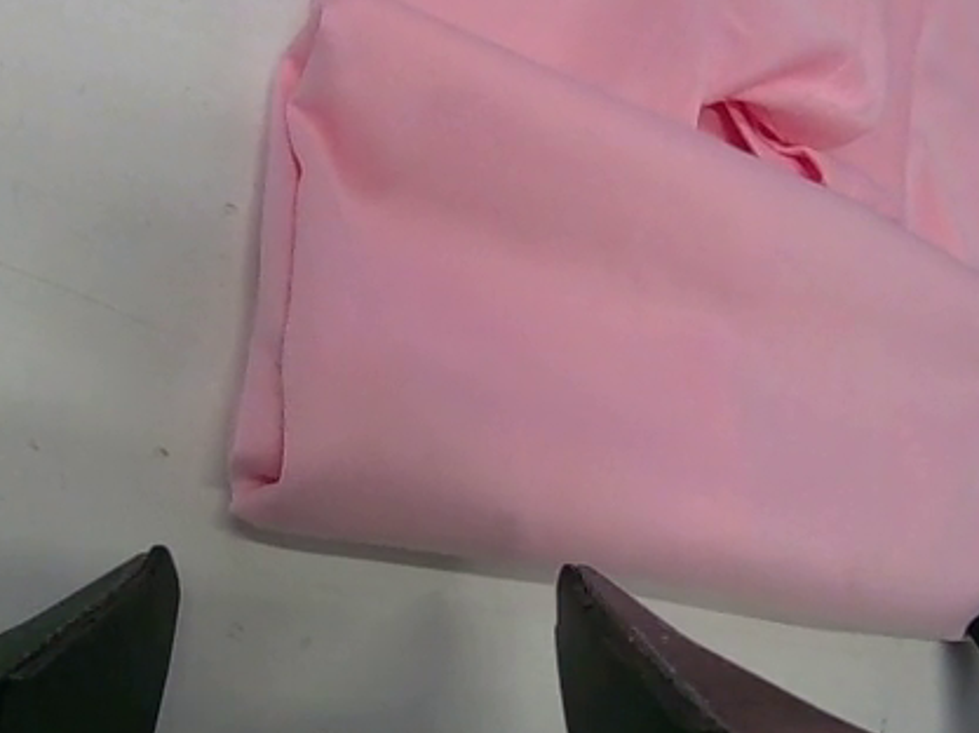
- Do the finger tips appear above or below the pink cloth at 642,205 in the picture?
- In the picture, the finger tips are below the pink cloth at 642,205.
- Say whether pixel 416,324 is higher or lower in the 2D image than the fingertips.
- Pixel 416,324 is higher in the 2D image.
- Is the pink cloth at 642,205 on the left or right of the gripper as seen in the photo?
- The answer is right.
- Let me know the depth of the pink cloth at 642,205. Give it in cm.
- 19.6 centimetres from the camera.
